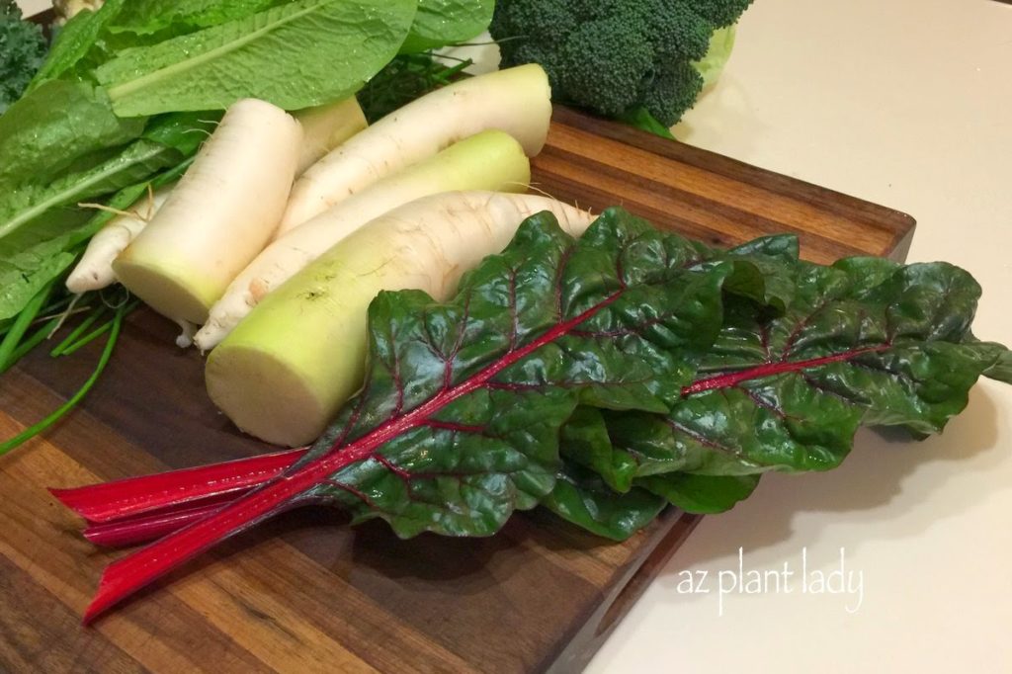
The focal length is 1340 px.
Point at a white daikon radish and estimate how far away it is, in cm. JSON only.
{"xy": [336, 298], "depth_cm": 57.0}
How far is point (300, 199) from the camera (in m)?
0.672
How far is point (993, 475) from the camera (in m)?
0.609
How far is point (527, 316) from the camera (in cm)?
53.9
